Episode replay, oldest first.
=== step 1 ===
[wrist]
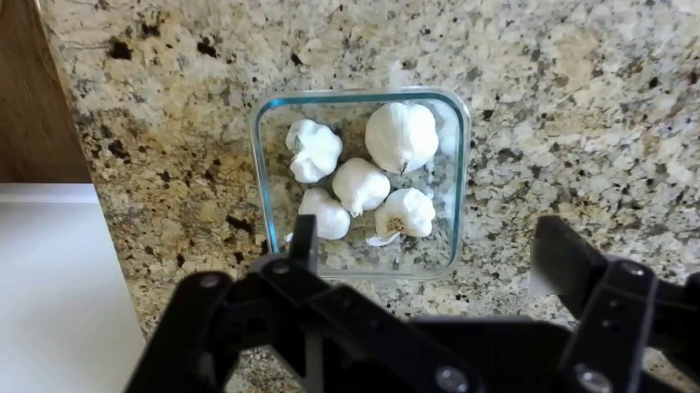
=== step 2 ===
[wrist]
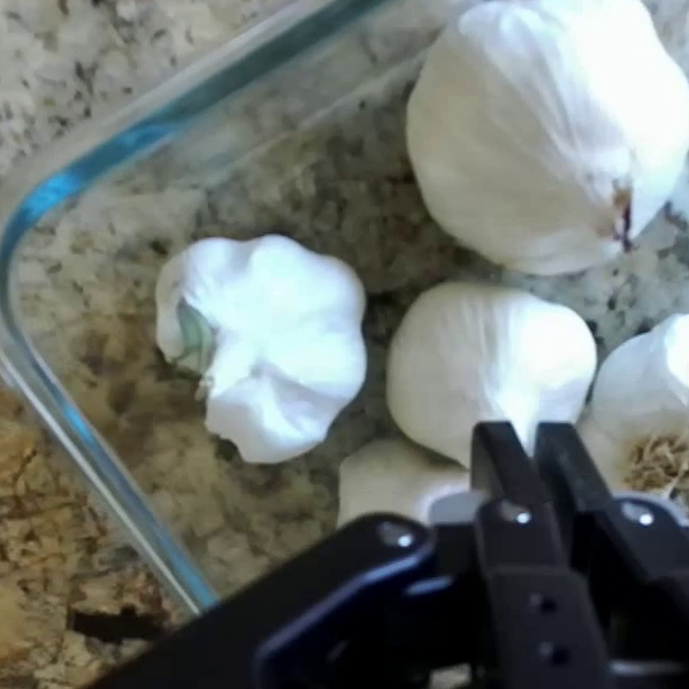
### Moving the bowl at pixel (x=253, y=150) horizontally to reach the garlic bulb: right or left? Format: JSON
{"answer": "right"}

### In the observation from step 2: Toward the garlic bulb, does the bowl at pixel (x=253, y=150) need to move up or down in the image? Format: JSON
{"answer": "down"}

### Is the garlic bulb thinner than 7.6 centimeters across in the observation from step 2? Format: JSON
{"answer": true}

